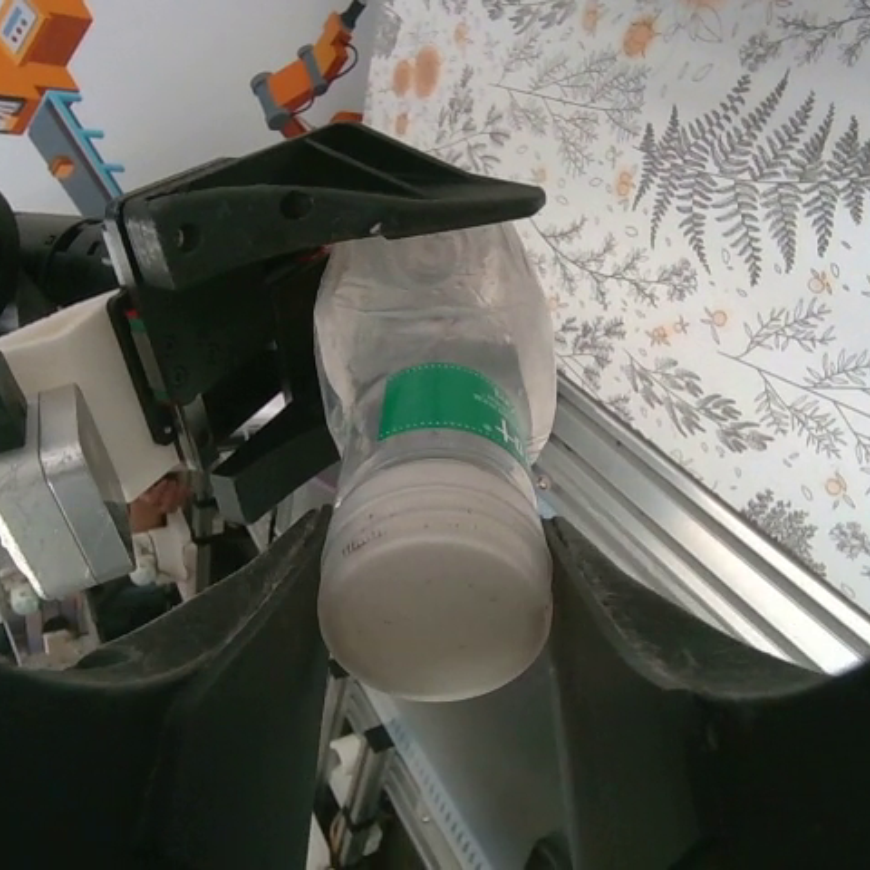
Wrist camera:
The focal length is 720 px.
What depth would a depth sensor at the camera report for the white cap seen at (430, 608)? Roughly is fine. approx. 5 inches
